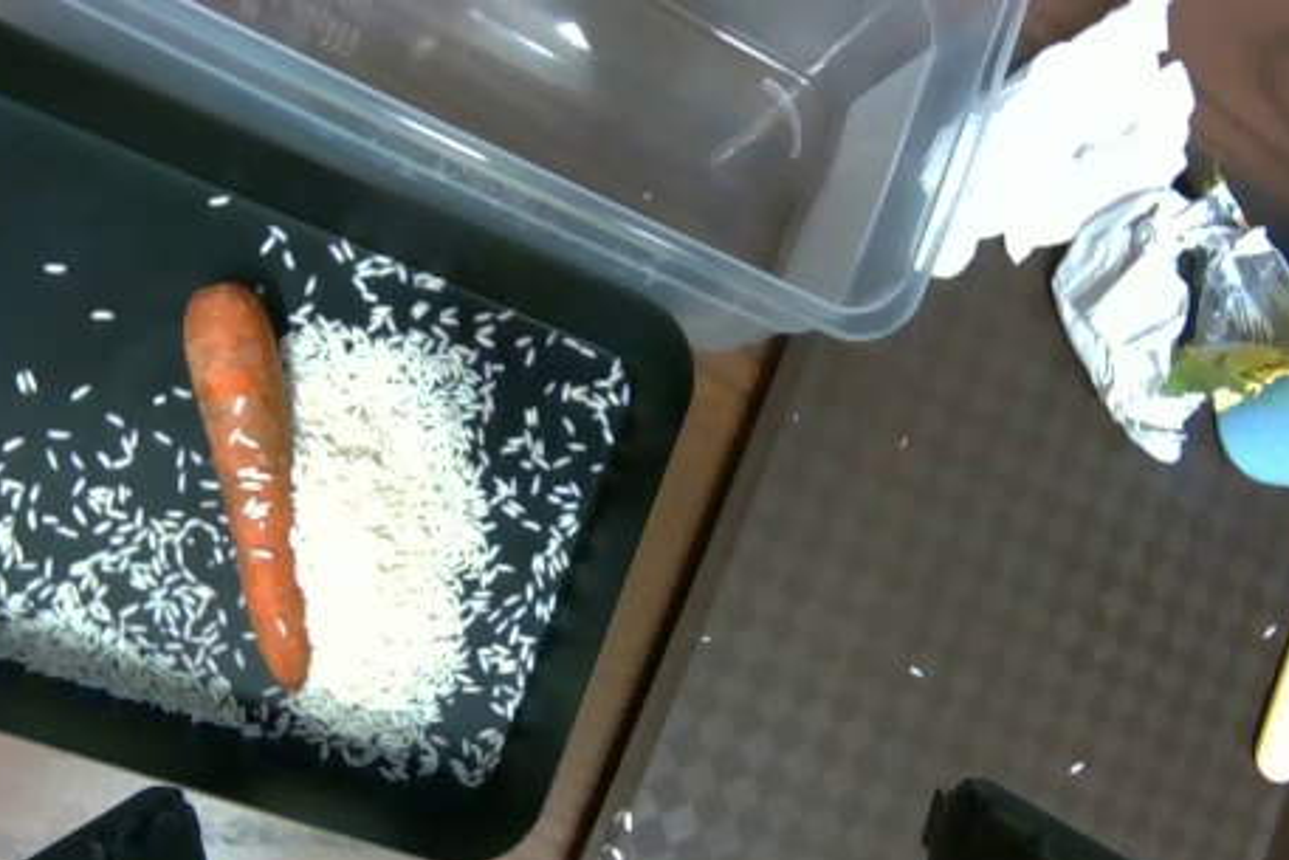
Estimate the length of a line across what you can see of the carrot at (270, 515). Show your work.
Actual size ≈ 12.3 cm
Endpoints: (216, 285), (307, 669)
Size in pixels = sqrt((307 - 216)^2 + (669 - 285)^2) = 395 px
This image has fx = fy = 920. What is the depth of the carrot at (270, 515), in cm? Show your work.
Depth = focal length * actual size / size in pixels = 920 * 12.3 / 395 = 28.6 cm
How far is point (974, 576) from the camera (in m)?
0.356
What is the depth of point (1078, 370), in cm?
36.5
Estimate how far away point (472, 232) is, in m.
0.288
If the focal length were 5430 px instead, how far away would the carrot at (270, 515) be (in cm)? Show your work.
Depth = focal length * actual size / size in pixels = 5430 * 12.3 / 395 = 169.1 cm
